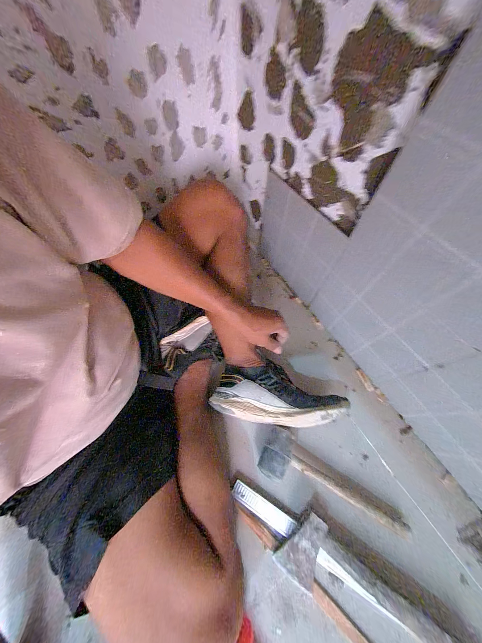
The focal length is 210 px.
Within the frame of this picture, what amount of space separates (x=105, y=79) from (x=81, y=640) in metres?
0.928

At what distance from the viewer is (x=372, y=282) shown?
38.1 centimetres

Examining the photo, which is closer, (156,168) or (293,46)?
(293,46)

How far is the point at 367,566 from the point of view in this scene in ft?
1.174

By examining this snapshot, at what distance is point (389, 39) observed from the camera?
9.08 inches

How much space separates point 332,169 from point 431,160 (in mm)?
152

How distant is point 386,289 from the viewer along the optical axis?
1.184ft

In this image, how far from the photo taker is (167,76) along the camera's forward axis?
38.8cm

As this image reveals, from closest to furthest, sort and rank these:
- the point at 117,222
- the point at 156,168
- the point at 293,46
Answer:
the point at 117,222
the point at 293,46
the point at 156,168

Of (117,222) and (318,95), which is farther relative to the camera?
(318,95)

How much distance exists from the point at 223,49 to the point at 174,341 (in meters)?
0.572

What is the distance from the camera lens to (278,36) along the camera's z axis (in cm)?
32.7

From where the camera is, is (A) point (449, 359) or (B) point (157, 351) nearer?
(A) point (449, 359)

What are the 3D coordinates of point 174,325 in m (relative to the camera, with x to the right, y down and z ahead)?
(-0.150, 0.009, 0.474)

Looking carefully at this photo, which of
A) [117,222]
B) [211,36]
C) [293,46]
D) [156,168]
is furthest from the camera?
[156,168]

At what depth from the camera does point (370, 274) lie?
0.380 meters

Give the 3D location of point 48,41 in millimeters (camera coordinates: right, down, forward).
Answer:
(-277, -403, 301)

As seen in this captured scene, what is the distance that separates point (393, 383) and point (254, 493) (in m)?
0.373

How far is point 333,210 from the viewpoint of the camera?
39.8cm

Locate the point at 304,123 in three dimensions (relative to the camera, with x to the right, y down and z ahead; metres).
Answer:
(0.111, -0.342, 0.362)

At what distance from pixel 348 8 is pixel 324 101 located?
3.12 inches

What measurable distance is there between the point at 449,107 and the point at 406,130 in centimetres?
4.5

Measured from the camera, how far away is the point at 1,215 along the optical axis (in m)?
0.147
